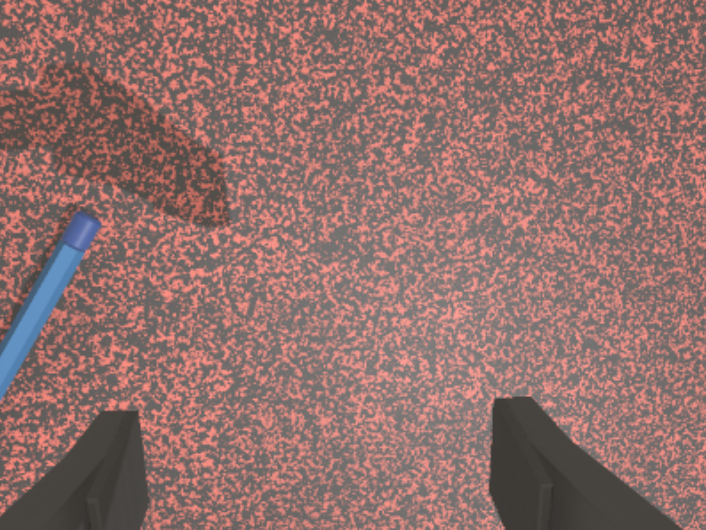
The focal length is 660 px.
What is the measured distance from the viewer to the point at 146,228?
23.2 cm

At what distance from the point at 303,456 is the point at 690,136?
0.665ft

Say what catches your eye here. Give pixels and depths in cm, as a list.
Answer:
- pencil (13, 349): 21.9 cm

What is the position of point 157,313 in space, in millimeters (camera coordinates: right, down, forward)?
(-71, 18, 238)

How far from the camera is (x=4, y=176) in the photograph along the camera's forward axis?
21.7 cm

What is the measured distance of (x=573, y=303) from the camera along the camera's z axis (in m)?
0.279

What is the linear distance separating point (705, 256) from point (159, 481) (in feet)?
0.790

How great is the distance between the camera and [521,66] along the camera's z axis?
0.839 feet

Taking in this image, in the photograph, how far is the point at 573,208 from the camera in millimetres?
272

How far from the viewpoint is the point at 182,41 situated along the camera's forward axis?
22.3cm

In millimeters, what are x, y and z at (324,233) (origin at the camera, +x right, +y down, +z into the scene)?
(-11, -12, 248)

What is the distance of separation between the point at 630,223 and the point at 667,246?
0.021 meters

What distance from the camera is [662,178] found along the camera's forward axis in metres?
0.279

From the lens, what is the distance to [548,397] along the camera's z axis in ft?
0.934
